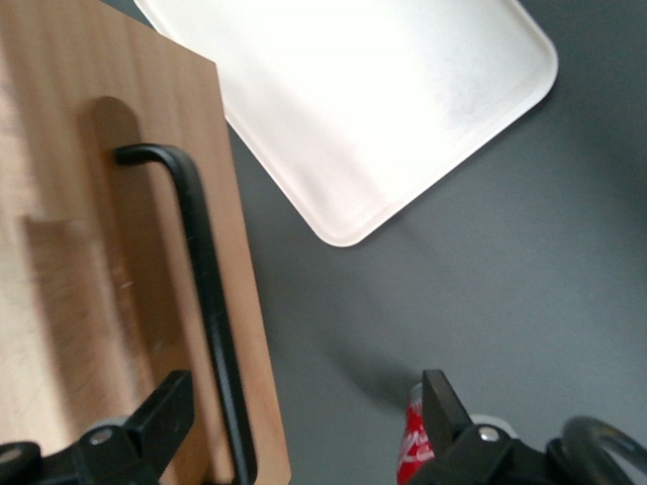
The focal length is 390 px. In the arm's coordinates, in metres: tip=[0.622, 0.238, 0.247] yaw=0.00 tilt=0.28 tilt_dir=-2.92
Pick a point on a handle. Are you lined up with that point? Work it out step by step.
Handle: at (203, 274)
Spot straight below the gripper: (387, 248)
Error right in the image ≈ -0.041 m
Error up in the image ≈ 0.041 m (measured in the arm's xy plane; from this camera angle, the point appears below the landing spot)
Image right, in the arm's axes = (cos(yaw), sin(yaw)) = (cos(0.00), sin(0.00)) = (1.000, 0.000)
Image up, in the arm's axes = (-sin(yaw), cos(yaw)) = (0.000, 1.000)
Move = error right × image right + error up × image up = -0.041 × (1.000, 0.000) + 0.041 × (0.000, 1.000) = (-0.041, 0.041) m
Goal = tip + move = (0.622, 0.238) + (-0.041, 0.041) = (0.581, 0.279) m
Distance to move = √((-0.041)² + 0.041²) = 0.058 m
Lined up (within 0.02 m)? 0.058 ≥ 0.02, so no
